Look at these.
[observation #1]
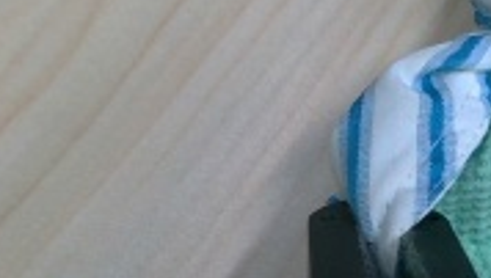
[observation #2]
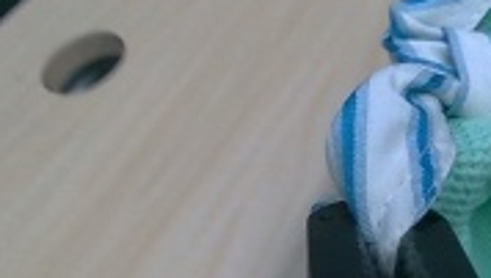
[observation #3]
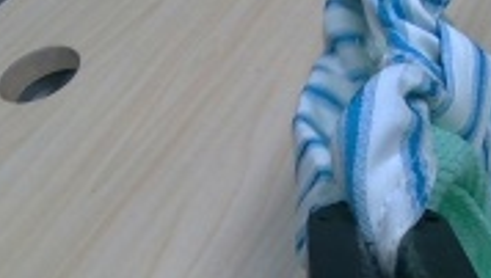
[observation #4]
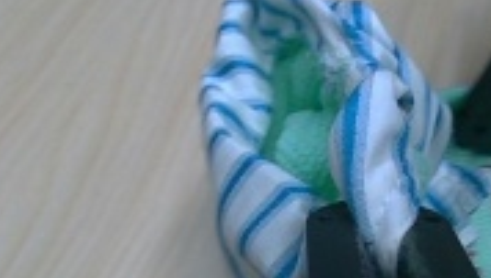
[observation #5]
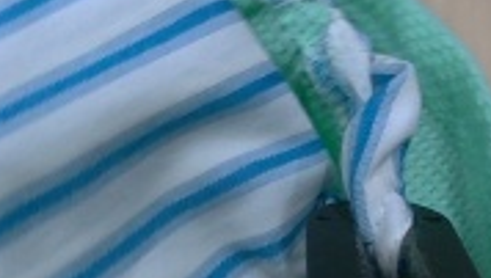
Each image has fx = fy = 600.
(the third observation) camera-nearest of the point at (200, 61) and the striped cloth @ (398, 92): The striped cloth @ (398, 92).
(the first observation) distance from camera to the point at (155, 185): 12.6 cm.
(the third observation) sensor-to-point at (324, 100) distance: 14.5 cm.
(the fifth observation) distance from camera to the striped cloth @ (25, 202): 10.7 cm.
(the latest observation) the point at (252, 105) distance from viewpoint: 10.7 cm.
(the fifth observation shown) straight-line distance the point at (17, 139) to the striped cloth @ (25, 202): 1.2 cm.
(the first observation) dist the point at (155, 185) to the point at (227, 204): 1.6 cm.
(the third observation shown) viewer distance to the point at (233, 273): 24.1 cm.
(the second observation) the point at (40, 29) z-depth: 39.0 cm.
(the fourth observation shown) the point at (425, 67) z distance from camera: 27.8 cm.
